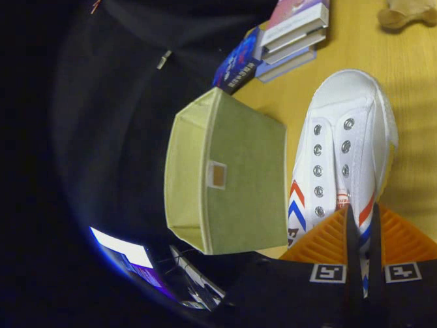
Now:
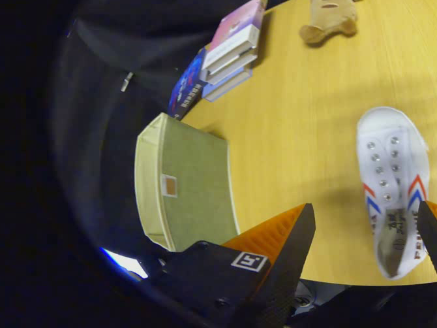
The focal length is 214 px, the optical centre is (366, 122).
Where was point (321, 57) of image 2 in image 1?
[400, 44]
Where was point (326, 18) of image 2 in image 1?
[408, 4]
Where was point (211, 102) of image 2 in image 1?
[265, 83]
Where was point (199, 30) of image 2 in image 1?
[249, 11]
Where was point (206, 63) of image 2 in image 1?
[264, 41]
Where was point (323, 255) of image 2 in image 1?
hidden
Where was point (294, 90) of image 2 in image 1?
[372, 76]
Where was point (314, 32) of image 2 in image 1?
[395, 17]
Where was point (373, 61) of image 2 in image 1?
out of view
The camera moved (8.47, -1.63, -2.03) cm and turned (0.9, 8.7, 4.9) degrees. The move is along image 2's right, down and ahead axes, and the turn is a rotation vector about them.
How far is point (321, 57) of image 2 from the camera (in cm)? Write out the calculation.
In image 1: (400, 44)
Lens distortion: too large to triangulate
Depth ≈ 40.0 cm
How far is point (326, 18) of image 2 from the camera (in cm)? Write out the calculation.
In image 1: (408, 4)
Lens distortion: too large to triangulate
Depth ≈ 37.1 cm
